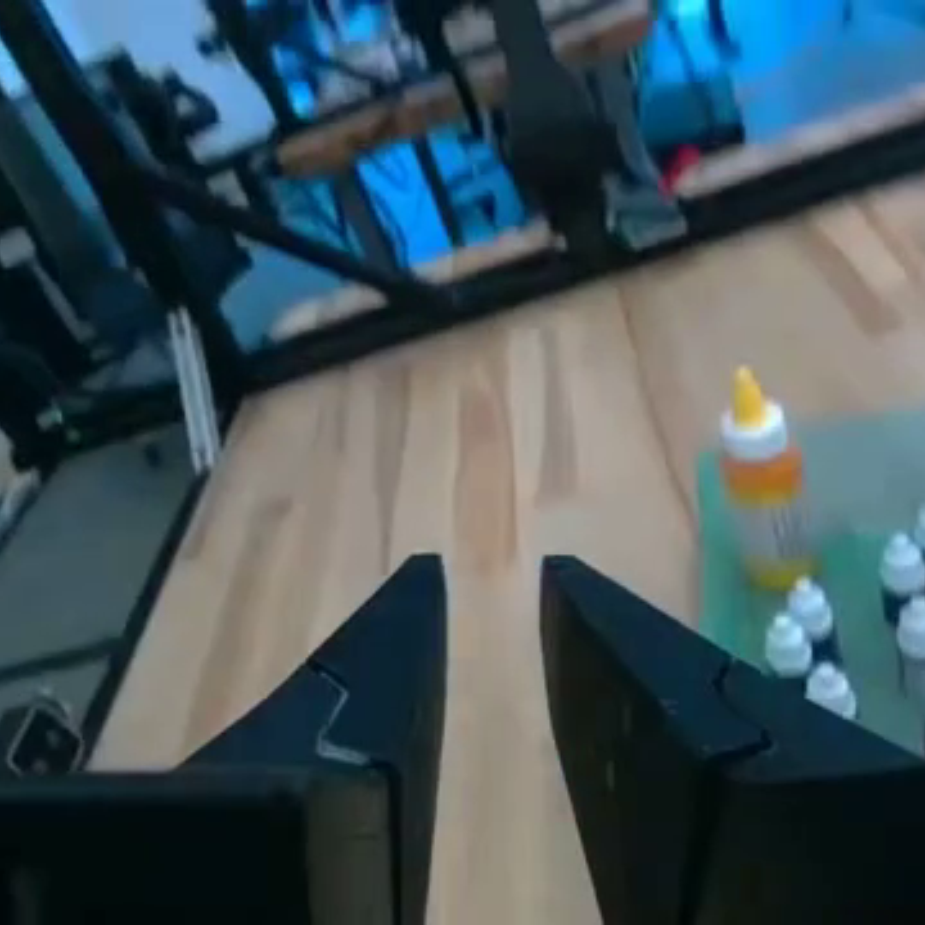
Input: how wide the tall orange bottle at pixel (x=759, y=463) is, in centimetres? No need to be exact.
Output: 3
